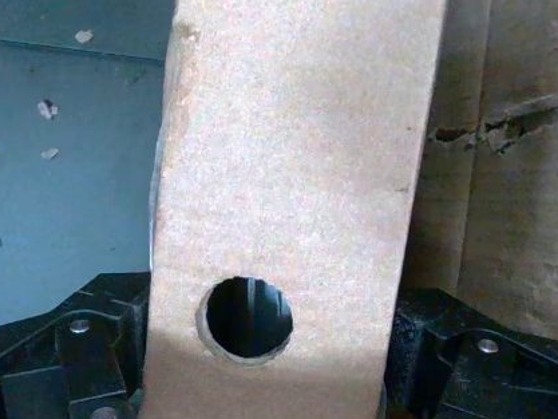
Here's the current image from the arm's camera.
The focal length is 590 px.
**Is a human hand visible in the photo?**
No, none is visible.

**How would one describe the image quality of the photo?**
The image is somewhat grainy and soft, with little fine detail.

**Estimate the real-world distance between point (54, 12) and point (4, 74). Report lengths in mm.**
It's about 37 millimetres.

**Find the distance between the box located at (300, 180) and the camera. Report lengths in mm.**
About 124 millimetres from the camera.

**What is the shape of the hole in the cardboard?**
Round

**Quick check: how far is the box located at (300, 180) from point (55, 158) in mm?**
I'd say 176 millimetres.

